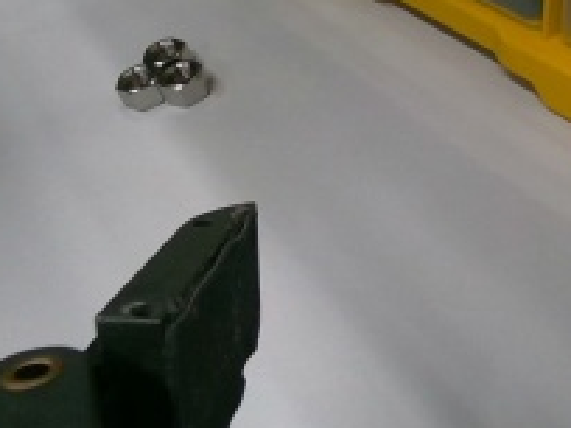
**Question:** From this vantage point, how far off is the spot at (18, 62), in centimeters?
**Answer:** about 37.3 cm

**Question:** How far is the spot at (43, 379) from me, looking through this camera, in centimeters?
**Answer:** about 6.9 cm

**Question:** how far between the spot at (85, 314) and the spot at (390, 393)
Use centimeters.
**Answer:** about 11.9 cm

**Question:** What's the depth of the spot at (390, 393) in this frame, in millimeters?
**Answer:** about 183 mm

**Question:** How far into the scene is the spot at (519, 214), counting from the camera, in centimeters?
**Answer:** about 20.9 cm

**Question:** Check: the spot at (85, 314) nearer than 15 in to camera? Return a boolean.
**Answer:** true

